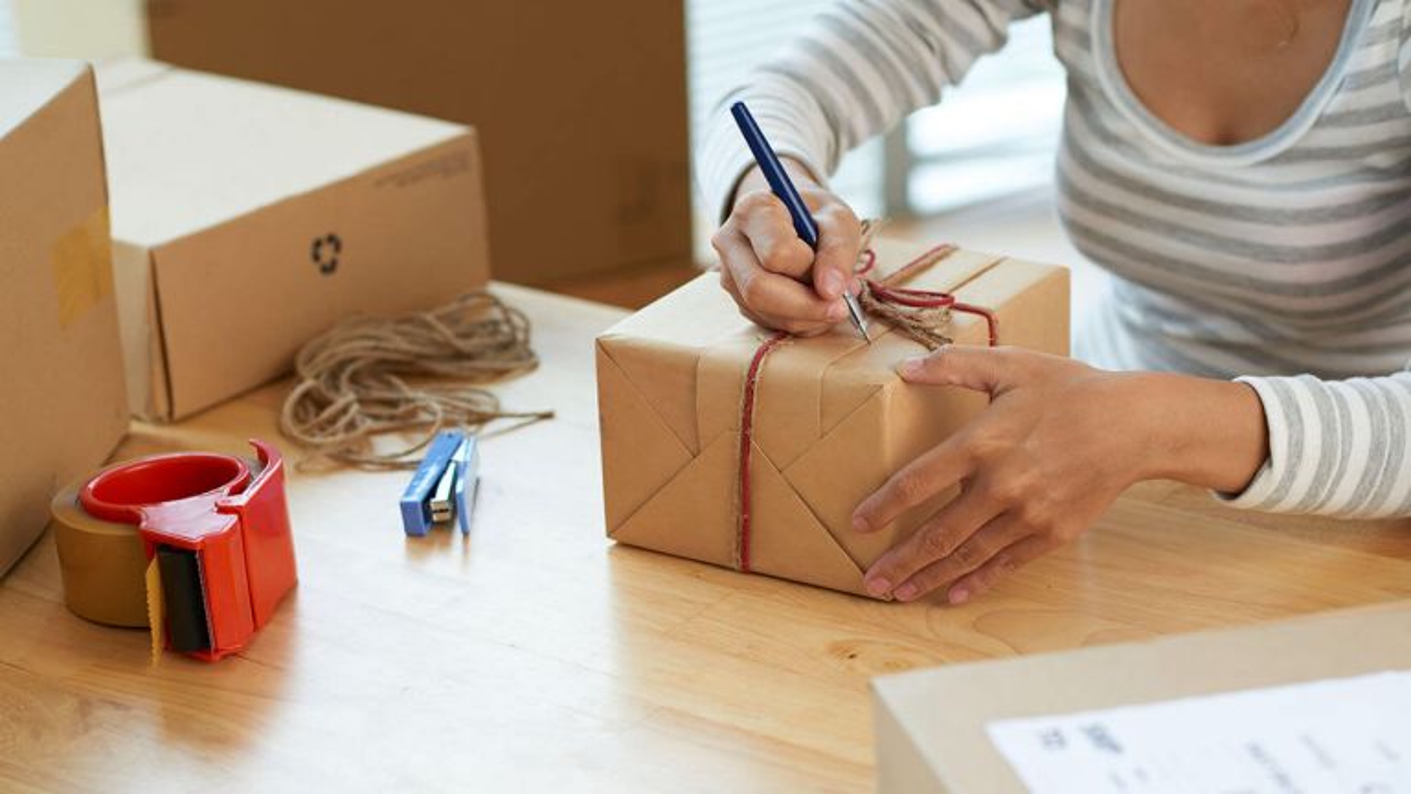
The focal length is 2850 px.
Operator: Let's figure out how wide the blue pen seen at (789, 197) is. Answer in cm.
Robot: 0.9 centimeters.
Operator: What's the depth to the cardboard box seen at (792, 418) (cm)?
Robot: 125.6 centimeters.
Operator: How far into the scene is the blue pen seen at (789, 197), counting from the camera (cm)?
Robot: 134.2 centimeters.
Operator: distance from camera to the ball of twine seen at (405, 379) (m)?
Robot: 1.541 meters.
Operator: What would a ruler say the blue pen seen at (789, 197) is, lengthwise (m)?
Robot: 0.129 meters.
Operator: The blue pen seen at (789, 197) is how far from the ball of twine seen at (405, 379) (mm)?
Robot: 296 millimeters.
